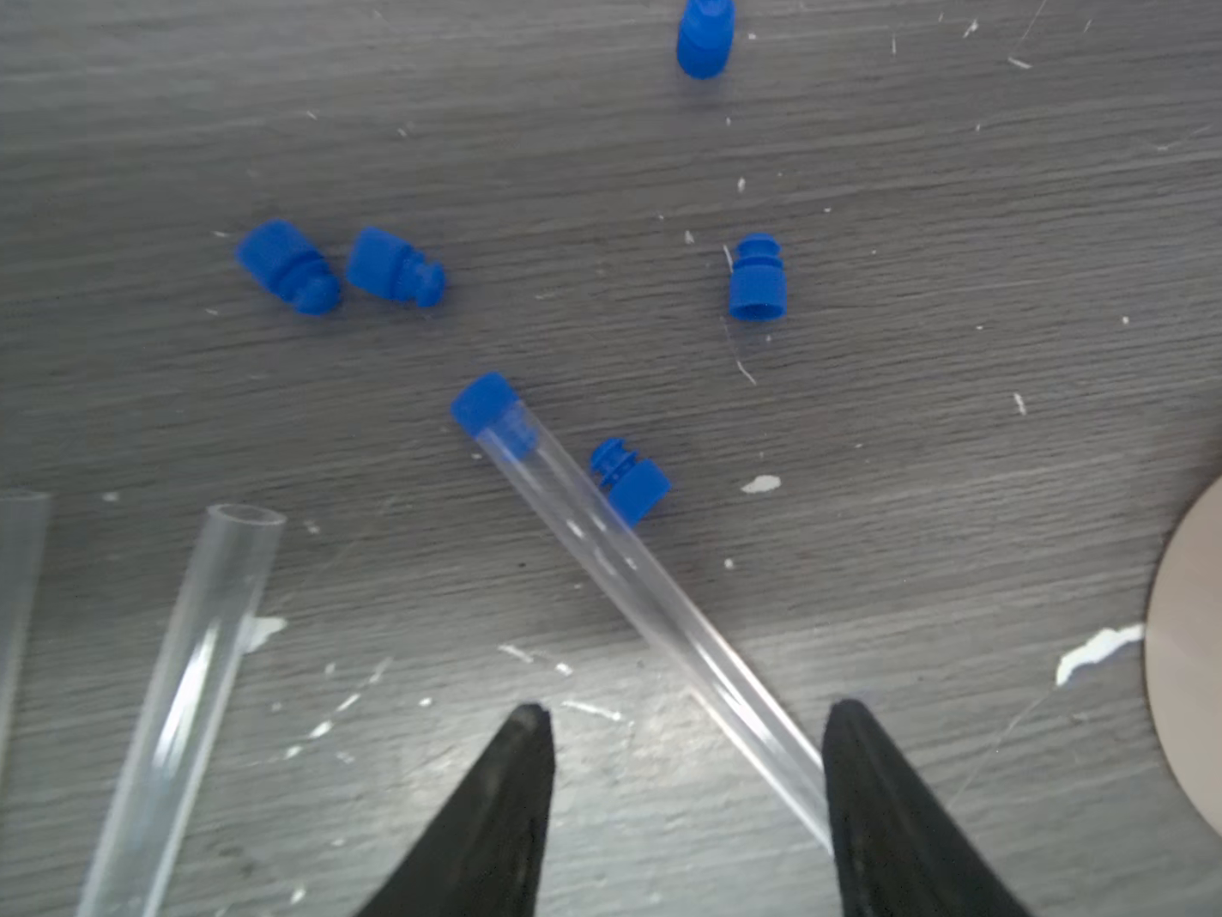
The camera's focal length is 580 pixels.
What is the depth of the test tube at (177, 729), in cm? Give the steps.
Actual size ≈ 1.9 cm
Edges: (139, 717), (213, 741)
Size in pixels = √((213 − 139)² + (741 − 717)²) = 78 px
Depth = focal length × actual size ÷ size in pixels = 580 × 1.9 ÷ 78 = 14.1 cm
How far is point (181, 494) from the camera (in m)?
0.148
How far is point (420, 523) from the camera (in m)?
0.153
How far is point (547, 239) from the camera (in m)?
0.160
